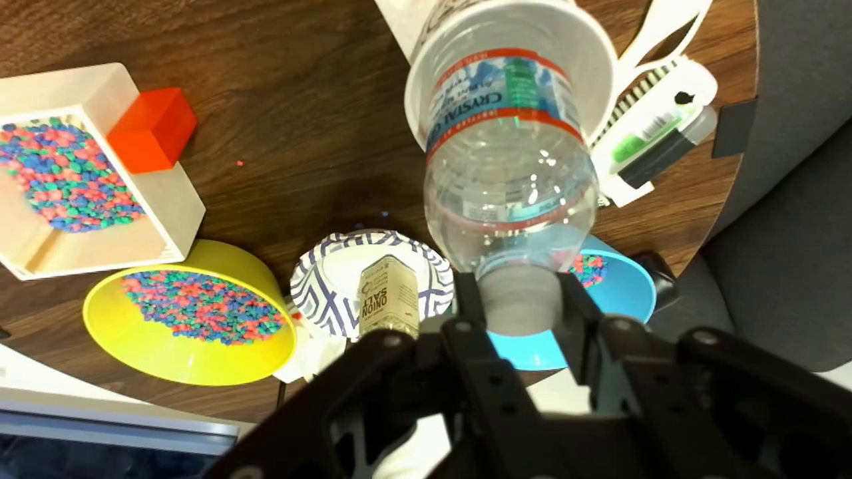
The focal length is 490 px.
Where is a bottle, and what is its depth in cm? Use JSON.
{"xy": [510, 187], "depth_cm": 16.0}
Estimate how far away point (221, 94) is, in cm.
35.3
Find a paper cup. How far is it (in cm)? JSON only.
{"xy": [584, 54], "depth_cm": 19.5}
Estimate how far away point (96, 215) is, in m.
0.399
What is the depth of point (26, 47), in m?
0.323
